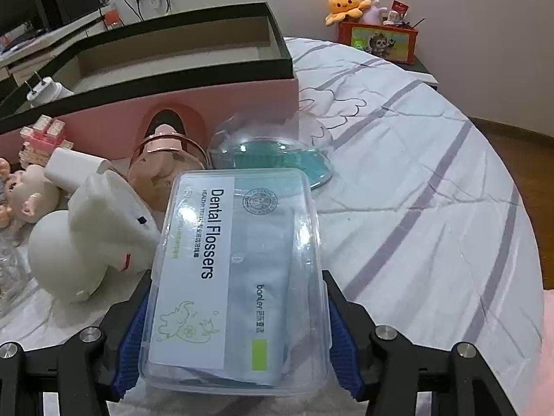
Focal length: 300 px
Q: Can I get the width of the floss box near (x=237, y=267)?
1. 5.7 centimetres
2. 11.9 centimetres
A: 1
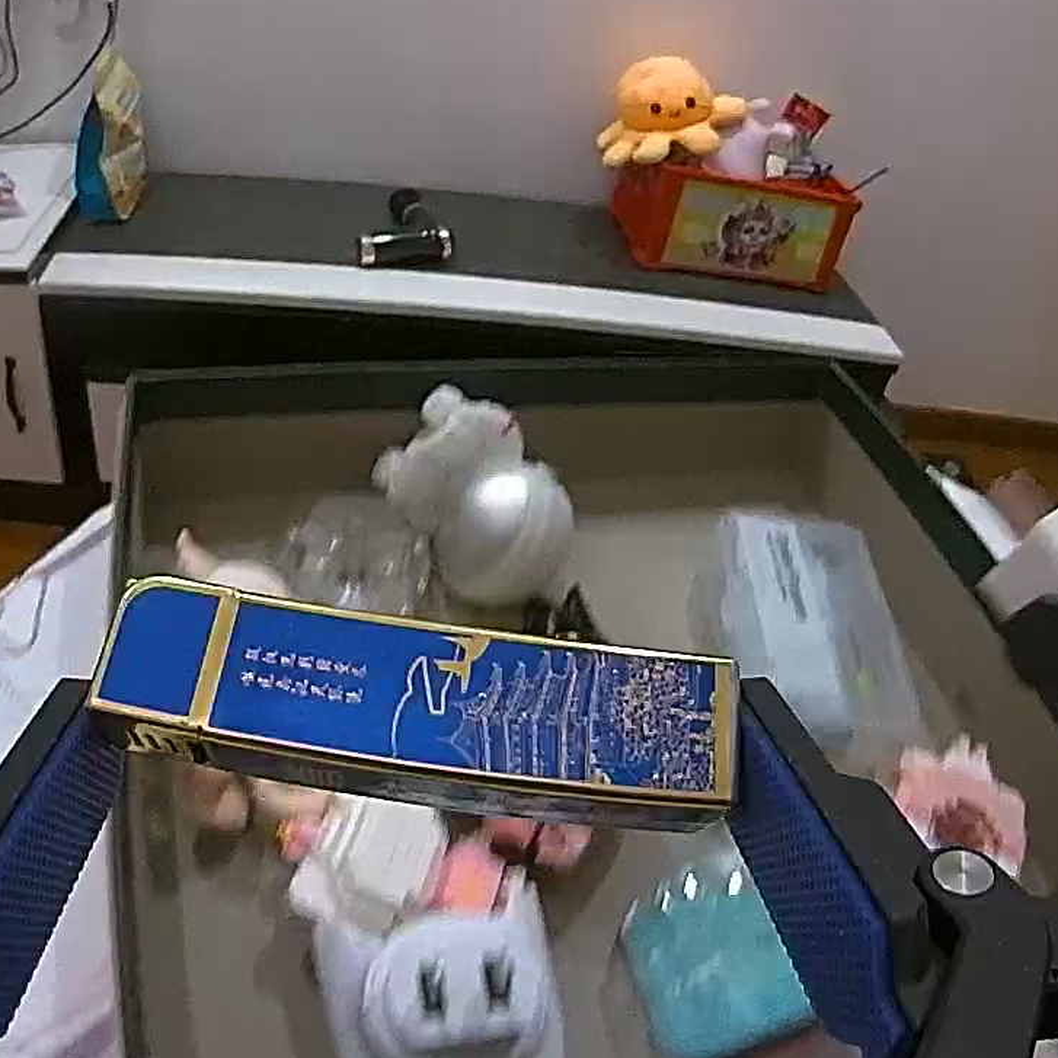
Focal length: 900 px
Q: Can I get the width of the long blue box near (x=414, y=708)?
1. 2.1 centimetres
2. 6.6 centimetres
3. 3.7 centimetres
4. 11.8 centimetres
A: 1
